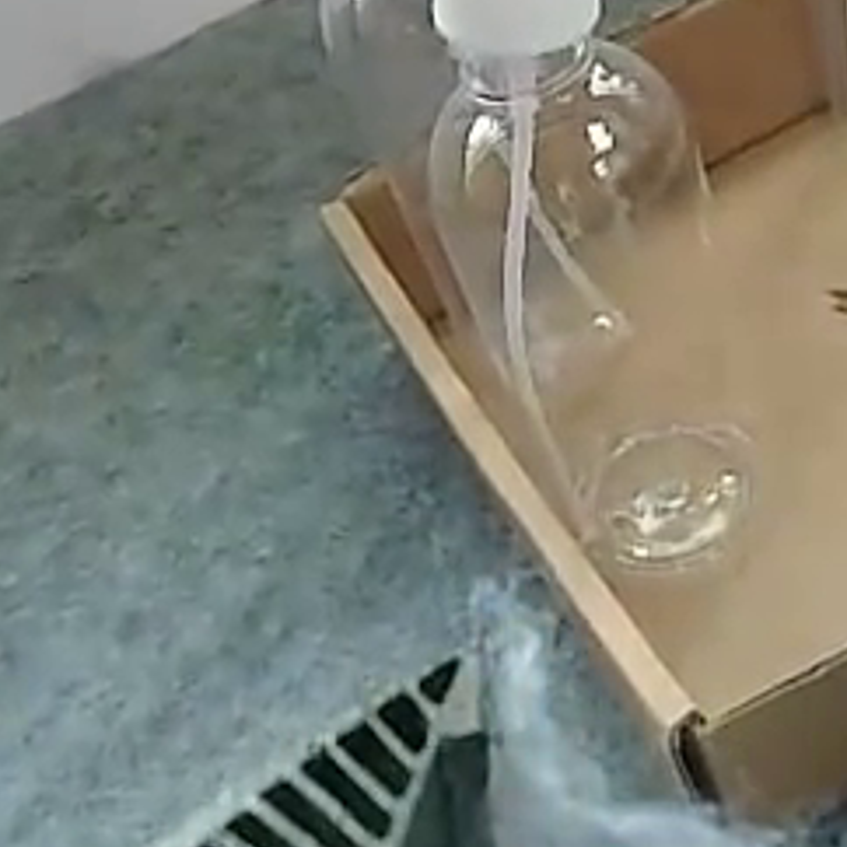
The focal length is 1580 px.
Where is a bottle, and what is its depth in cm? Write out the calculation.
Location: (568, 162)
Endpoints: (430, 167), (677, 100)
Size in pixels = sqrt((677 - 430)^2 + (167 - 100)^2) = 256 px
True size: about 3.8 cm
Depth = focal length * true size / size in pixels = 1580 * 3.8 / 256 = 23.5 cm
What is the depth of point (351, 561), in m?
0.31
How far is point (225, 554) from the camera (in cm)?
31.7
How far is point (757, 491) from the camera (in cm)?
28.7
